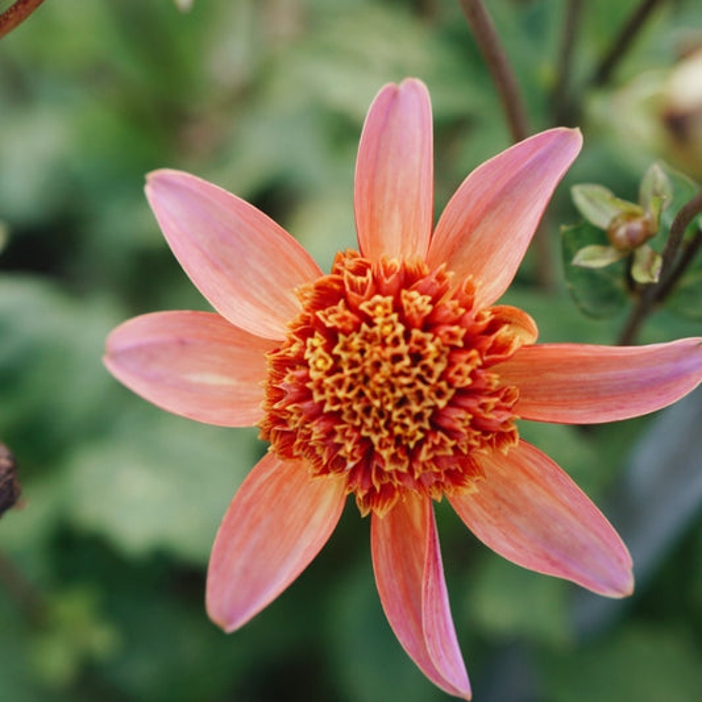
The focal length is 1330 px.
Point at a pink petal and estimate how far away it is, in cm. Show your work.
Position in the image: (418, 593)
Edge pixels: (394, 506), (449, 693)
Apparent size = √((449 − 394)² + (693 − 506)²) = 195 px
Real size ≈ 2.9 cm
Depth = focal length × real size ÷ apparent size = 1330 × 2.9 ÷ 195 = 19.8 cm
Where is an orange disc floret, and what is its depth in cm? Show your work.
Position in the image: (390, 381)
Edge pixels: (269, 360), (514, 402)
Apparent size = √((514 − 269)² + (402 − 360)²) = 249 px
Real size ≈ 3.7 cm
Depth = focal length × real size ÷ apparent size = 1330 × 3.7 ÷ 249 = 19.8 cm
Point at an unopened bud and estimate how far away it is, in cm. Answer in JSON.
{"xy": [631, 231], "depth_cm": 19.6}
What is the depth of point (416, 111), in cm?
19.4
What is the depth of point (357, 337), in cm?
19.9
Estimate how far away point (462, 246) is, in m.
0.200
